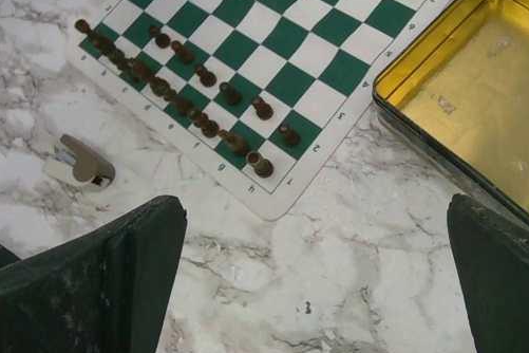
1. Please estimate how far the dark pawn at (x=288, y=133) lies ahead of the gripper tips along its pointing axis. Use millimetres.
about 183 millimetres
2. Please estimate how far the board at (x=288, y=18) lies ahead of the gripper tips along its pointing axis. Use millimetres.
about 317 millimetres
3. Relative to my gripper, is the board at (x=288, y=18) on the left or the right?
left
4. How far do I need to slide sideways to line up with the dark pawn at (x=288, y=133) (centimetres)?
left 3.0 centimetres
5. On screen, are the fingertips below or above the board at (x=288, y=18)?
below
